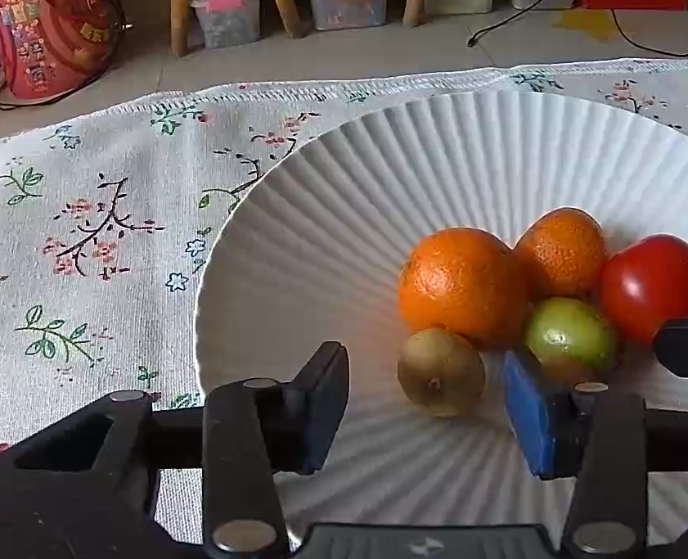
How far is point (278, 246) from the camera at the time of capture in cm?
20.3

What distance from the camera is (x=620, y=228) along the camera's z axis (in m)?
0.22

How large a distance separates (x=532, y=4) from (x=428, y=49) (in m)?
0.28

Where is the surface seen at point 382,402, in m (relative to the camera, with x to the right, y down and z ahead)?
(0.011, 0.037, 0.180)

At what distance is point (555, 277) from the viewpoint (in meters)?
0.19

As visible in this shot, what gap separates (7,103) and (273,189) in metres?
1.06

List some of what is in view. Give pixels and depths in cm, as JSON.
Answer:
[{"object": "red tomato", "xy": [654, 287], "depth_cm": 16.9}, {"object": "green fruit", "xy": [572, 335], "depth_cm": 17.3}, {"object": "brown kiwi", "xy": [441, 371], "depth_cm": 16.8}, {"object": "white ribbed plate", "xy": [363, 183], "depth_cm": 22.6}, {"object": "floral tablecloth", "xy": [36, 249], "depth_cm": 24.3}]

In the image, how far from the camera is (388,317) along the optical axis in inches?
7.98

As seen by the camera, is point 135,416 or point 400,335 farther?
point 400,335

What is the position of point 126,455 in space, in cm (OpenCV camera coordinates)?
(-3.1, 2.5, 8.0)

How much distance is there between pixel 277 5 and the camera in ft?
3.48

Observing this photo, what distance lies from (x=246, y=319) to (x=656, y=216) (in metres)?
0.15

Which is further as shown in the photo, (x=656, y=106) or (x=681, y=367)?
(x=656, y=106)

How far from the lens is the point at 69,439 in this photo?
0.09 metres

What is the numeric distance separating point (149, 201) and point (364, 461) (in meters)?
0.16

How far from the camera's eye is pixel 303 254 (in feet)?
0.67

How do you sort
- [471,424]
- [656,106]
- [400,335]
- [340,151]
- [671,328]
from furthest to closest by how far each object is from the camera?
[656,106], [340,151], [400,335], [471,424], [671,328]

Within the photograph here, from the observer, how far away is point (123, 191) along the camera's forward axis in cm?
26.3
